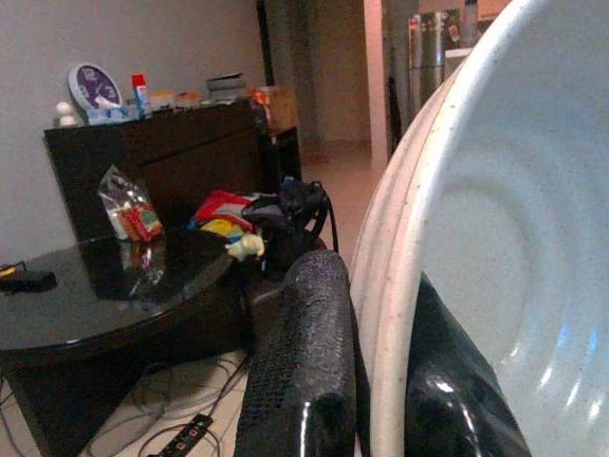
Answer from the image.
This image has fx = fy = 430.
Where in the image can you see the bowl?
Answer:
<529, 217>
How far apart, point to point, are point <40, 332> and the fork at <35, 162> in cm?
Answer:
I can't spot any fork.
